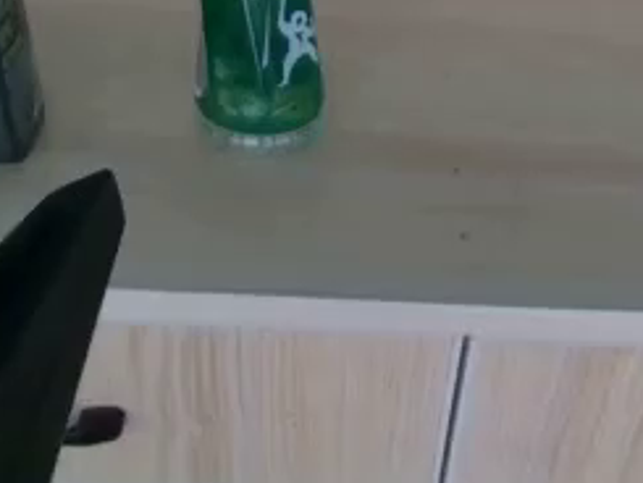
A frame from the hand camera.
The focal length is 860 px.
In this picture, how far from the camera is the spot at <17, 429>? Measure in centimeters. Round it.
9 cm
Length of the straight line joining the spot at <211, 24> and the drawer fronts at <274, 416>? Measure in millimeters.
188 mm
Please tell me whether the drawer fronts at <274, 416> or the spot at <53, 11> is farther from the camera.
the spot at <53, 11>
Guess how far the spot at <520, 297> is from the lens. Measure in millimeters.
407 mm
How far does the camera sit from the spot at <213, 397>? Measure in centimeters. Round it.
42 cm
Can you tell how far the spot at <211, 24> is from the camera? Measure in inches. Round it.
16 in
